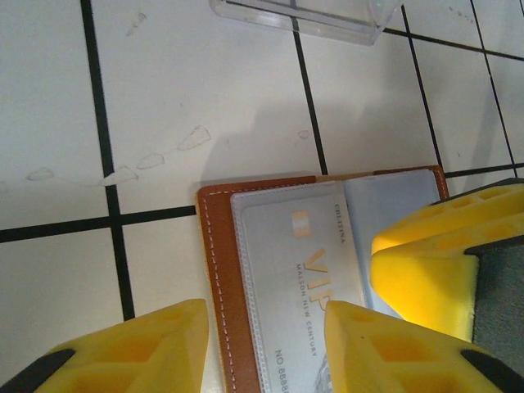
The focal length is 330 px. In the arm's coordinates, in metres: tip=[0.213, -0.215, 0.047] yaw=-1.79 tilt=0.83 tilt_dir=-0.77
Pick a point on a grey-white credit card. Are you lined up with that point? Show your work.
Grey-white credit card: at (303, 271)
Where the gripper would land, going straight down: (218, 304)
Offset right in the picture: about 0.038 m
Offset up in the picture: about 0.013 m
Picture right, in the arm's axes = (cos(yaw), sin(yaw)) = (cos(-1.79), sin(-1.79)) = (-0.217, -0.976)
Picture up, in the arm's axes = (-sin(yaw), cos(yaw)) = (0.976, -0.217)
Move = offset right * picture right + offset up * picture up = 0.038 * (-0.217, -0.976) + 0.013 * (0.976, -0.217) = (0.004, -0.040) m
New position = tip + move = (0.213, -0.215) + (0.004, -0.040) = (0.217, -0.255) m
Distance to move = sqrt(0.004^2 + (-0.040)^2) = 0.040 m
Lined up (within 0.02 m)? 0.040 >= 0.02, so no
